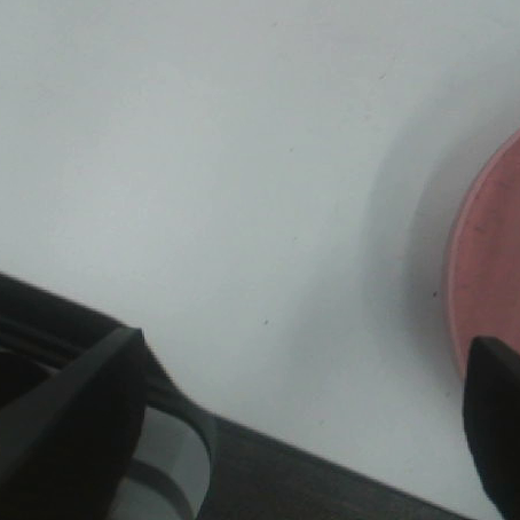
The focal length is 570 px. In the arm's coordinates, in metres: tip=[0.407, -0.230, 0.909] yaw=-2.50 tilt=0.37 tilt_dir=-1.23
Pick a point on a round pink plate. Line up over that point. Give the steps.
Round pink plate: at (519, 268)
Going straight down, the gripper lands at: (268, 286)
Offset right in the image ~ 0.115 m
Offset up in the image ~ 0.009 m
Image right, in the arm's axes = (cos(yaw), sin(yaw)) = (cos(-2.50), sin(-2.50)) = (-0.801, -0.598)
Image up, in the arm's axes = (-sin(yaw), cos(yaw)) = (0.598, -0.801)
Move = offset right * image right + offset up * image up = 0.115 * (-0.801, -0.598) + 0.009 * (0.598, -0.801) = (-0.087, -0.076) m
New position = tip + move = (0.407, -0.230) + (-0.087, -0.076) = (0.320, -0.306) m
Distance to move = sqrt((-0.087)**2 + (-0.076)**2) = 0.116 m
Lined up before the move (within 0.02 m)? 0.116 >= 0.02, so no
